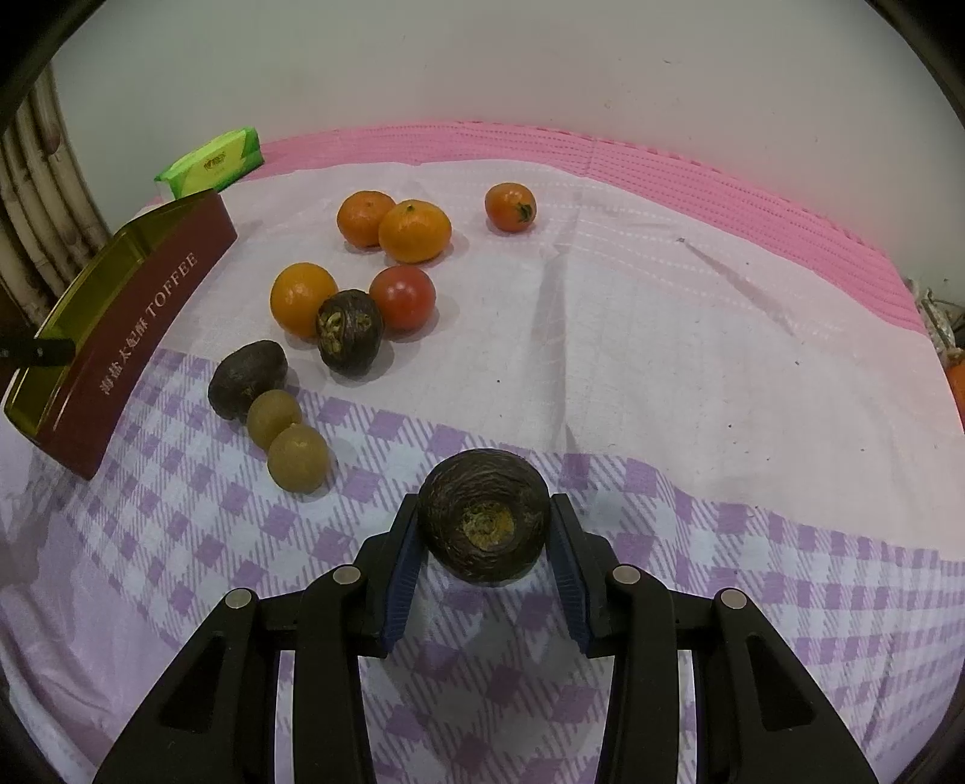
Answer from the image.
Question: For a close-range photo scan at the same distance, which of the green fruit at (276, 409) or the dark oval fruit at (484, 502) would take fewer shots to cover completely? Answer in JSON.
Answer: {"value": "the green fruit"}

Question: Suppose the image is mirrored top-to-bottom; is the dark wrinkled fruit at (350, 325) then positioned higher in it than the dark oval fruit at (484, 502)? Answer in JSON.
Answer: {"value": "no"}

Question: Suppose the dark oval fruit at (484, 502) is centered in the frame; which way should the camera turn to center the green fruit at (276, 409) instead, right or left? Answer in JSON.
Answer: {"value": "left"}

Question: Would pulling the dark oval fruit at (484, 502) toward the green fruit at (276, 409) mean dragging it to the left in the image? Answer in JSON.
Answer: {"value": "yes"}

